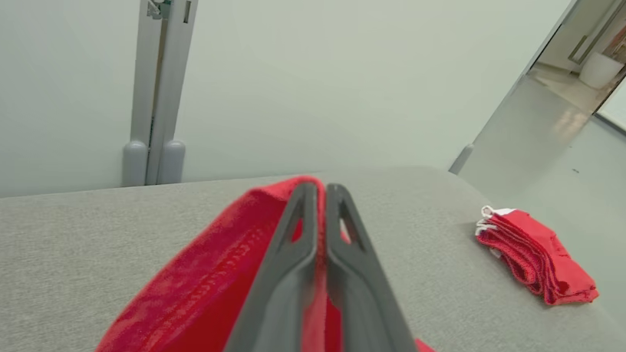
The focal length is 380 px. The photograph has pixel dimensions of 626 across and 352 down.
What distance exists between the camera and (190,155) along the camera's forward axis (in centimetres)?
76.4

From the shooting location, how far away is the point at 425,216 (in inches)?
22.38

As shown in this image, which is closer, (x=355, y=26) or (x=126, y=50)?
(x=126, y=50)

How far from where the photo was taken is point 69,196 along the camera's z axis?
39.2 cm

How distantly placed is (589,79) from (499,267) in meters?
4.86

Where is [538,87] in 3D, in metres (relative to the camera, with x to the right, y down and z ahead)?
(2.331, -0.911, 3.853)

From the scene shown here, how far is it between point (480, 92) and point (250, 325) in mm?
1178

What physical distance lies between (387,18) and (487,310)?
0.58 m

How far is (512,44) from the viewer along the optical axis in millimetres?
1010

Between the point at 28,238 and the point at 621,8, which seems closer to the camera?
the point at 28,238

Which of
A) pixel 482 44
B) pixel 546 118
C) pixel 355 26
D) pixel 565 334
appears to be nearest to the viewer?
pixel 565 334

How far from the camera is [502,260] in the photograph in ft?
1.80

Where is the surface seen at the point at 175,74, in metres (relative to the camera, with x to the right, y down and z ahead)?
(-0.234, -0.174, 0.633)

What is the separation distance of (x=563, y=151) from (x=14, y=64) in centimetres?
291.1

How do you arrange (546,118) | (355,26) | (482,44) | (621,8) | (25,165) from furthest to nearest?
(621,8) > (546,118) > (482,44) > (355,26) > (25,165)

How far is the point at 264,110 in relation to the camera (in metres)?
0.78

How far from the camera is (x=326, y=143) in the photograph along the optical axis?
0.93 m

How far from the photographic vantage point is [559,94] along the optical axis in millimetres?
3900

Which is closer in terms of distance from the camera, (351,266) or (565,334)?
(351,266)

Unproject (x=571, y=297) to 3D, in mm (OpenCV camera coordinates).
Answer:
(364, 171, 520)

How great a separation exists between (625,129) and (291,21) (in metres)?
3.92

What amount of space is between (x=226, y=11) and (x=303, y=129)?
328mm

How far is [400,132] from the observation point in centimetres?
104.3
